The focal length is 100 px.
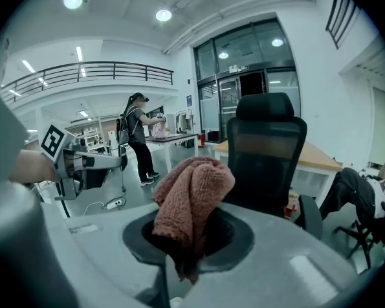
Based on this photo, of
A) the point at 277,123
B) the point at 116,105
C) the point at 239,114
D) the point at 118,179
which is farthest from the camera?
the point at 116,105

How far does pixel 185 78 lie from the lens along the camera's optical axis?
11.144 feet

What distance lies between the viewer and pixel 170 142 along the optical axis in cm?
140.1

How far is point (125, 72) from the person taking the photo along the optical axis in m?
2.45

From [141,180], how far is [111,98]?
3.38m

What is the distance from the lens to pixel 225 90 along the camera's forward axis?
2.92 m

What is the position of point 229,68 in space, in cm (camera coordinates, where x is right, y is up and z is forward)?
(124.0, 287.5, 257.6)

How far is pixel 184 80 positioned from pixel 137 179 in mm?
4015

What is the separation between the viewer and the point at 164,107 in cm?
486.6

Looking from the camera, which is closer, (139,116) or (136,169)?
(139,116)

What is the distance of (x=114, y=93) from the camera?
7.551 feet

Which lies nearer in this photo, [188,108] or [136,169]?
[136,169]

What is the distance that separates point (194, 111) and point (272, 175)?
3627mm

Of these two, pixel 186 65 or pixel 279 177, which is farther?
pixel 186 65

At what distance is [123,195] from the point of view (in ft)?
4.28

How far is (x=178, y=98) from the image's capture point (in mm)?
4002

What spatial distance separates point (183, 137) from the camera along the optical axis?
61.76 inches

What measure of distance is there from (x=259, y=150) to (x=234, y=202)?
0.38 m

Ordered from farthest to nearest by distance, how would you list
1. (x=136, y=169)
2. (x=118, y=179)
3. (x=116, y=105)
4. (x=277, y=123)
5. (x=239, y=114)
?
(x=116, y=105) > (x=136, y=169) > (x=118, y=179) > (x=239, y=114) > (x=277, y=123)

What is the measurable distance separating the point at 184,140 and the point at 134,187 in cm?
120.3

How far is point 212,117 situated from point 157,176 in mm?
2900

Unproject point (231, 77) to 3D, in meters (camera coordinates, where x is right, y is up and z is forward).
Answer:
(1.278, 2.475, 2.593)

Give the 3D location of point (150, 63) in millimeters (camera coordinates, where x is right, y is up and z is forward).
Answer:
(-1706, 3670, 2931)
